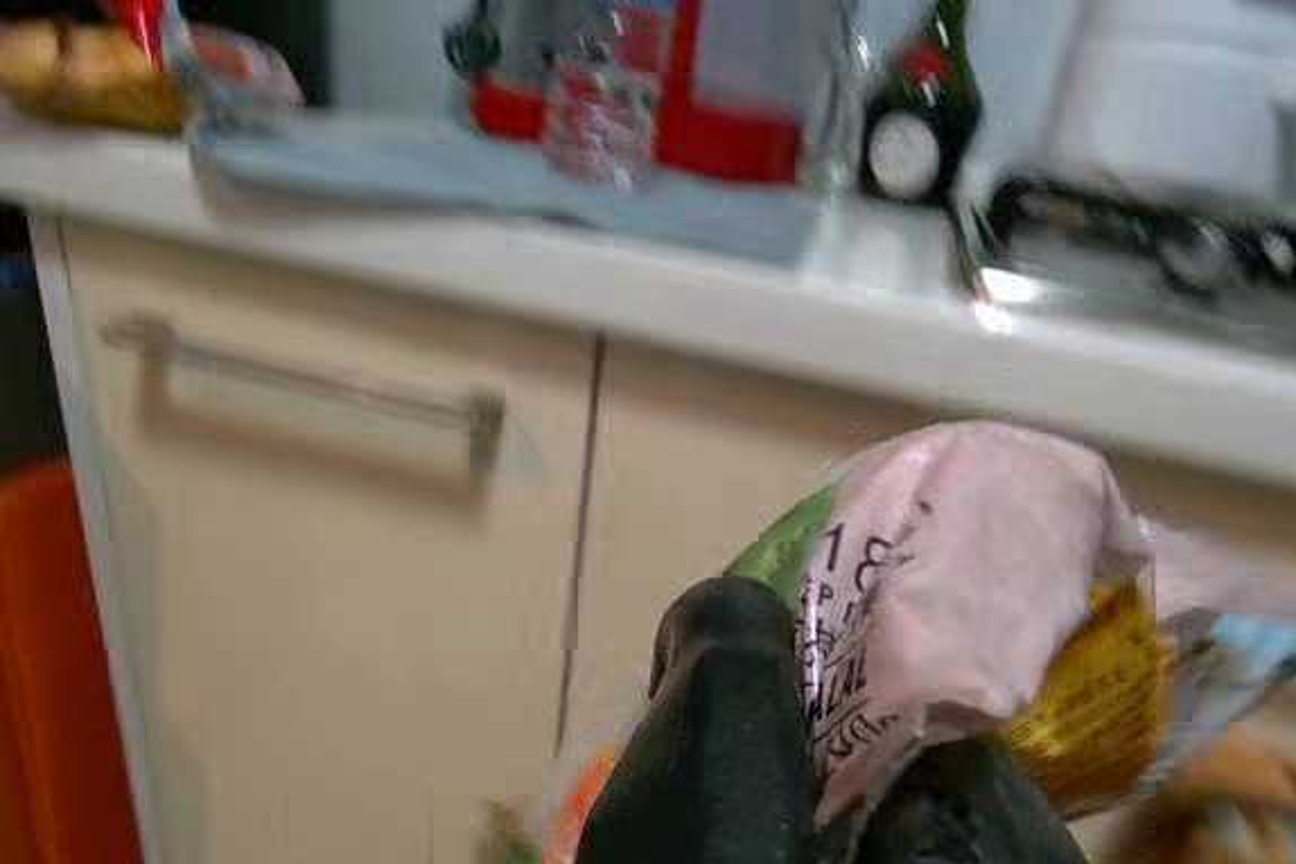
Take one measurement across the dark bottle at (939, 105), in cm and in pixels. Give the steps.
True span: about 8.4 cm
Opposite edges: (884, 83), (978, 122)
Span in pixels = sqrt((978 - 884)^2 + (122 - 83)^2) = 102 px
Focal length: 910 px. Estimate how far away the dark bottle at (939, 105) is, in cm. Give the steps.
Depth = focal length * true span / span in pixels = 910 * 8.4 / 102 = 74.9 cm
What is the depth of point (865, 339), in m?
0.370
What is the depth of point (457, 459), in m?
0.454
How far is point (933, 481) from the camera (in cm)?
7.8
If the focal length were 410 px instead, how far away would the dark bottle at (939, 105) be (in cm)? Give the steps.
Depth = focal length * true span / span in pixels = 410 * 8.4 / 102 = 33.8 cm
